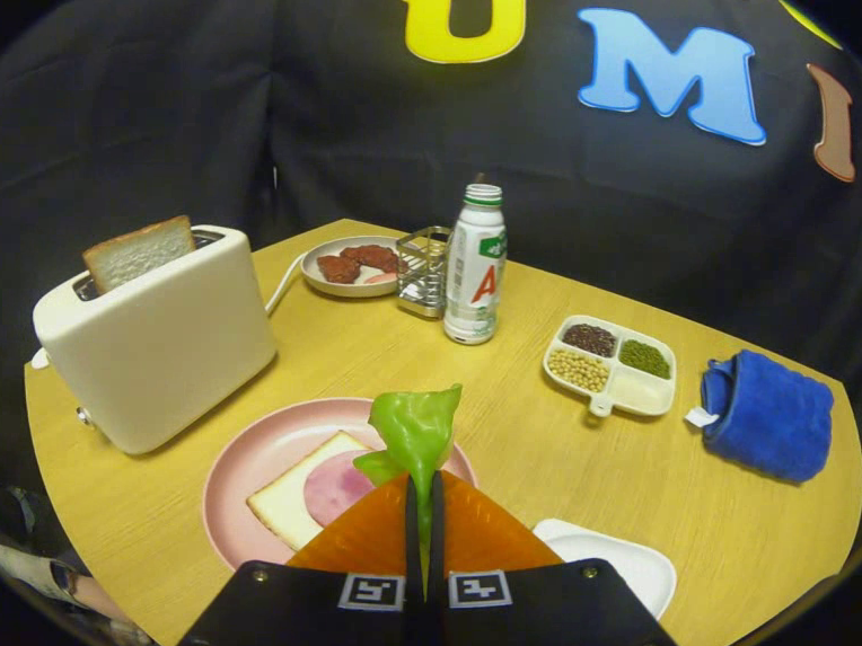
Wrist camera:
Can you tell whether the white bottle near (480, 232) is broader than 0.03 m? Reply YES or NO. YES
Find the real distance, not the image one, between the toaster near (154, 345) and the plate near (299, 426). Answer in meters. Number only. 0.156
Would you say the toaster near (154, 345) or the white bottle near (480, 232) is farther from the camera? white bottle
